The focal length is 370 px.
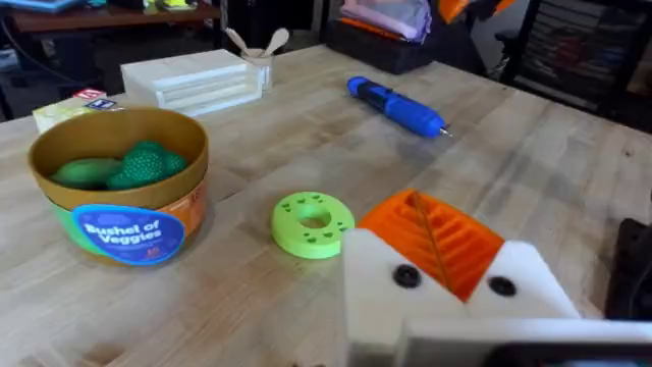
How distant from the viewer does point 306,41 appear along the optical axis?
8.296 ft

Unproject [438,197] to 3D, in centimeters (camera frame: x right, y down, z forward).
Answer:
(15.1, 1.3, 48.7)

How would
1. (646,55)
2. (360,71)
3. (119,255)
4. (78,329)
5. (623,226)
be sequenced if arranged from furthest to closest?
1. (646,55)
2. (360,71)
3. (623,226)
4. (119,255)
5. (78,329)

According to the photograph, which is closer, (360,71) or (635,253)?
(635,253)

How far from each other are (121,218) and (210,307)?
0.10 metres

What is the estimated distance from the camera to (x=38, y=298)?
303mm

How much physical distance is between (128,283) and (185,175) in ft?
0.37

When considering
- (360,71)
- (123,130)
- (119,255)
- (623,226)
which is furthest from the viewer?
(360,71)

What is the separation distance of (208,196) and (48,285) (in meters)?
0.17

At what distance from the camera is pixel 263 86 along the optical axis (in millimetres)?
674

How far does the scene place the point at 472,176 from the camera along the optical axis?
53.7cm

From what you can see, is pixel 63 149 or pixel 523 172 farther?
pixel 523 172

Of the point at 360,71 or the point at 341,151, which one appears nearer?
the point at 341,151

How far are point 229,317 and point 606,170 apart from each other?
0.64m

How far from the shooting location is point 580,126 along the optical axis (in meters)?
0.74

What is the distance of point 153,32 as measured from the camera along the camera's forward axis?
313.9 cm

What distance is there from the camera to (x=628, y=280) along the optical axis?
38.7 centimetres

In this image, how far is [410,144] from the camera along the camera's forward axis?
0.59 m

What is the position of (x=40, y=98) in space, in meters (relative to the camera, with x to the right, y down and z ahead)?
(-1.697, -0.533, 2.223)

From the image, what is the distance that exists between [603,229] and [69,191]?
585 millimetres

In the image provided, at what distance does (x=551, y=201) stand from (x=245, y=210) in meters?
0.42

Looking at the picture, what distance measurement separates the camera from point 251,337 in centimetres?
29.8

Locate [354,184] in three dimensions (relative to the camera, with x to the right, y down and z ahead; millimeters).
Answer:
(40, -4, 485)
